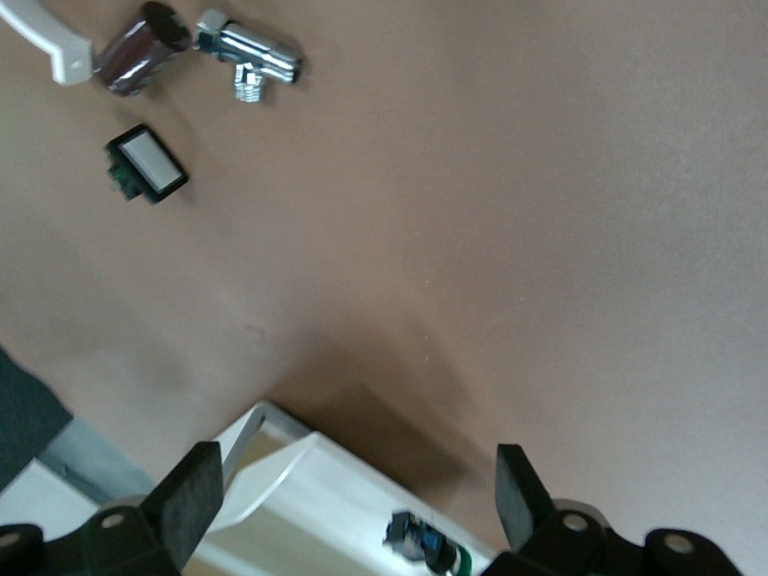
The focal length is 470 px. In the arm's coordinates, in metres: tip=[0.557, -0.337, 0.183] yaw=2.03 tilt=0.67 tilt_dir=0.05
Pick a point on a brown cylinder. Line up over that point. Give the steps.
Brown cylinder: at (139, 51)
Spot straight below the gripper: (456, 211)
Error right in the picture ≈ -0.192 m
Error up in the picture ≈ 0.092 m
Picture right, in the arm's axes = (cos(yaw), sin(yaw)) = (cos(2.03), sin(2.03)) = (-0.443, 0.896)
Picture up, in the arm's axes = (-sin(yaw), cos(yaw)) = (-0.896, -0.443)
Move = error right × picture right + error up × picture up = -0.192 × (-0.443, 0.896) + 0.092 × (-0.896, -0.443) = (0.003, -0.213) m
Goal = tip + move = (0.557, -0.337) + (0.003, -0.213) = (0.560, -0.550) m
Length of the move = √(0.003² + (-0.213)²) = 0.213 m
Lined up before the move (within 0.02 m)? 0.213 ≥ 0.02, so no
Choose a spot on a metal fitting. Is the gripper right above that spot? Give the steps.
Metal fitting: at (251, 60)
Spot straight below the gripper: (456, 211)
Error right in the picture ≈ -0.121 m
Error up in the picture ≈ 0.089 m
Picture right, in the arm's axes = (cos(yaw), sin(yaw)) = (cos(2.03), sin(2.03)) = (-0.443, 0.896)
Picture up, in the arm's axes = (-sin(yaw), cos(yaw)) = (-0.896, -0.443)
Move = error right × picture right + error up × picture up = -0.121 × (-0.443, 0.896) + 0.089 × (-0.896, -0.443) = (-0.026, -0.148) m
Goal = tip + move = (0.557, -0.337) + (-0.026, -0.148) = (0.531, -0.485) m
Length of the move = √((-0.026)² + (-0.148)²) = 0.150 m
Lined up (within 0.02 m)? 0.150 ≥ 0.02, so no
